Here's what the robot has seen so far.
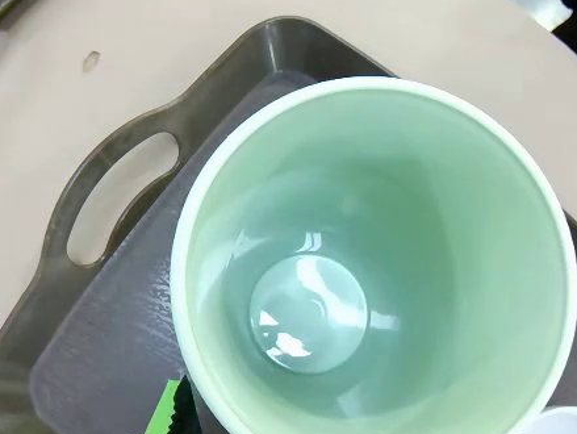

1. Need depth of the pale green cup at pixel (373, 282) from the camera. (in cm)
Roughly 20.0 cm.
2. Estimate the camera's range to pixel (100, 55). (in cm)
Roughly 28.1 cm.
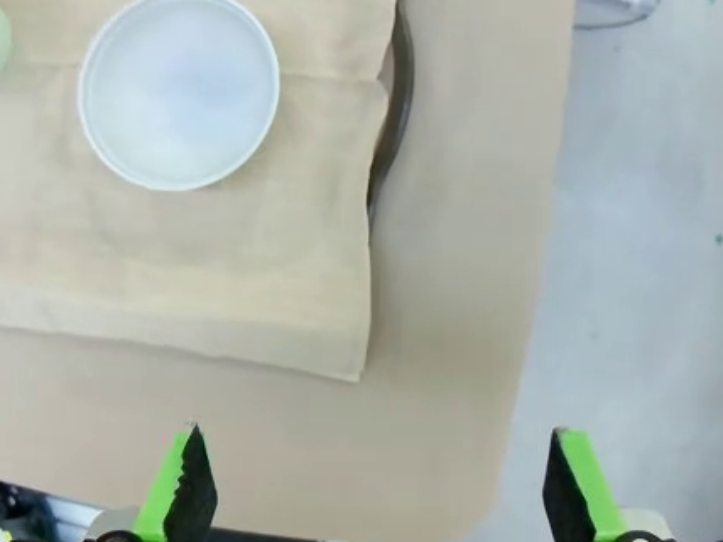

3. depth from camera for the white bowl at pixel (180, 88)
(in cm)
Roughly 35.3 cm.
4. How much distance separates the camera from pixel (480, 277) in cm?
Roughly 39.1 cm.
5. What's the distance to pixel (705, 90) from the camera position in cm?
Roughly 124.7 cm.
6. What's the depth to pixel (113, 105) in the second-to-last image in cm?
Roughly 27.3 cm.
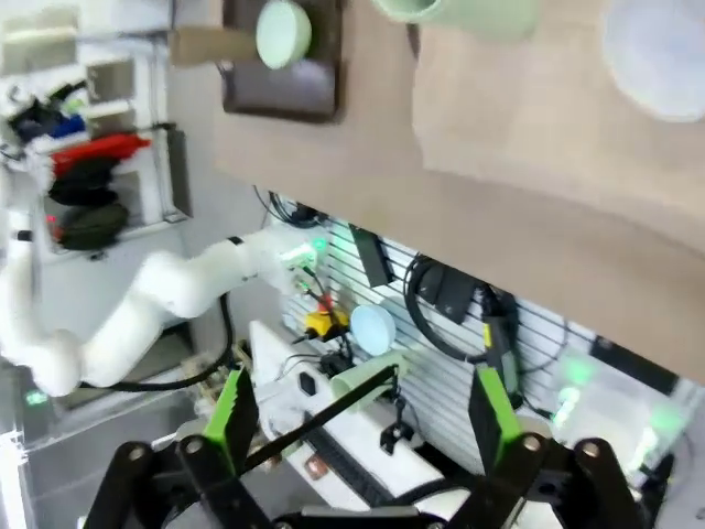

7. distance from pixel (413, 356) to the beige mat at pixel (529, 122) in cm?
Roughly 58.1 cm.
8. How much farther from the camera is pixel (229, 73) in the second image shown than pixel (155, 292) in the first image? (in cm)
10.9 cm.
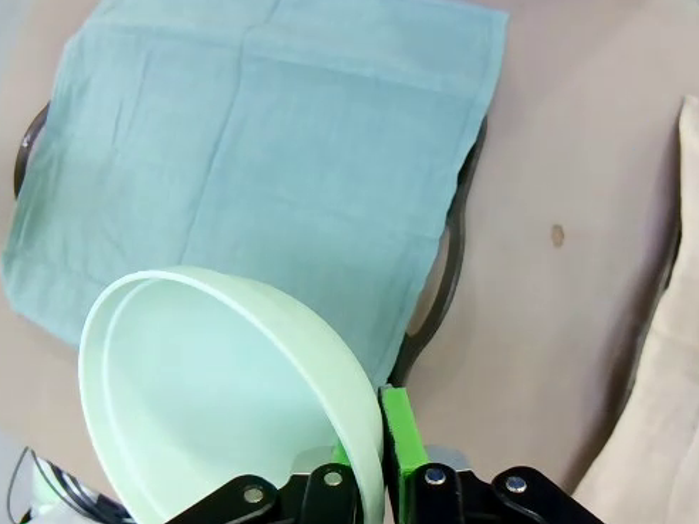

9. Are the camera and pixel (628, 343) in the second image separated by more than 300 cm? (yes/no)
No.
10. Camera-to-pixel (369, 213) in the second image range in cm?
Roughly 36.2 cm.
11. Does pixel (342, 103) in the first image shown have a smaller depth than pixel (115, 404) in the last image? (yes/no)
Yes.
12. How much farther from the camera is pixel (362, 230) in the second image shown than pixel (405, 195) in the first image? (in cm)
21.1 cm.
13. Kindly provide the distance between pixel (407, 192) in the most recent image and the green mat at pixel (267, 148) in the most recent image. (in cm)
Roughly 11.7 cm.
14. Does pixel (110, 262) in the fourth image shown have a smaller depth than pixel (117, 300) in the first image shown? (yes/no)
No.
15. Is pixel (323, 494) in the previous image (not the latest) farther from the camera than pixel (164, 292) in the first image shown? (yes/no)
Yes.
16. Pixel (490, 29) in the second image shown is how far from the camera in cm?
Roughly 37.0 cm.
